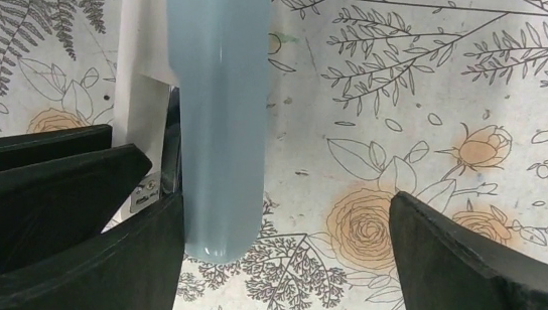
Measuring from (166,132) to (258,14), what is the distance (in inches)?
2.17

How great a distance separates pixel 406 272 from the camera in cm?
12.7

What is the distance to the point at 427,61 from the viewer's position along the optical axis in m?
0.157

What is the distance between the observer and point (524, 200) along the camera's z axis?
167 mm

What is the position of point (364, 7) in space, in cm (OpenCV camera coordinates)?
(3.3, -5.4, 15.6)

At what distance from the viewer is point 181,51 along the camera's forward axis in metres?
0.127

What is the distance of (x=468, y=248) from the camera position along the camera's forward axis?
0.300 feet

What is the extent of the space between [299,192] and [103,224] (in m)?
0.079

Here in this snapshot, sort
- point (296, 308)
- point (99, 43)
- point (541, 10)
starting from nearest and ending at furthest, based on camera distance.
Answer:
point (541, 10) → point (99, 43) → point (296, 308)

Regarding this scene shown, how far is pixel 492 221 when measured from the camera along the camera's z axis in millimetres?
173

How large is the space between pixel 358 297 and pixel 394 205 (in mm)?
74

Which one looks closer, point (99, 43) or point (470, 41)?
point (470, 41)

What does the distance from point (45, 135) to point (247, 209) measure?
6.7 centimetres

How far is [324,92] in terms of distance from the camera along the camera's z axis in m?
0.170

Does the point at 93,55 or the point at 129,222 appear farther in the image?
the point at 93,55

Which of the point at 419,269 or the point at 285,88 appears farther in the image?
the point at 285,88

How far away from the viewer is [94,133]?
146 mm

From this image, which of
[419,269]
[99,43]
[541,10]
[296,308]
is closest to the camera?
[419,269]

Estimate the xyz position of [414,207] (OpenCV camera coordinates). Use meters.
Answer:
(0.040, 0.015, 0.124)

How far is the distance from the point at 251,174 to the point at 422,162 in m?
0.072

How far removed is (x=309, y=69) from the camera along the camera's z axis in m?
0.169

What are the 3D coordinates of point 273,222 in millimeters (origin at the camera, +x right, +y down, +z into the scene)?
(0, 30, 196)

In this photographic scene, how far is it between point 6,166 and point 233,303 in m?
0.127
